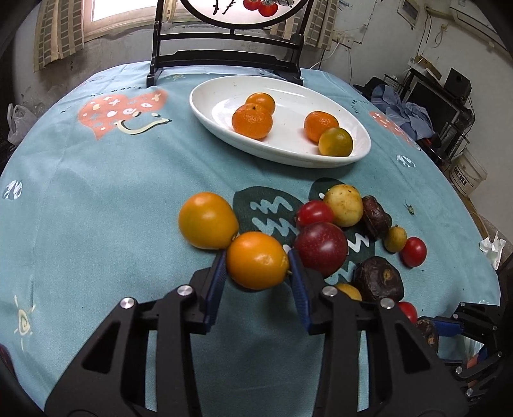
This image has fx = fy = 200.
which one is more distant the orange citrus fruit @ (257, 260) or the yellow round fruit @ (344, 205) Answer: yellow round fruit
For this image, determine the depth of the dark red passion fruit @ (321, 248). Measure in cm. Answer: 11.4
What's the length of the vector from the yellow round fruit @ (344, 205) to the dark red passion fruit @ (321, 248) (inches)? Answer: 2.2
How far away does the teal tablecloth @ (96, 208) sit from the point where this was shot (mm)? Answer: 127
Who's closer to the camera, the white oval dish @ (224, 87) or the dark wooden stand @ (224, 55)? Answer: white oval dish
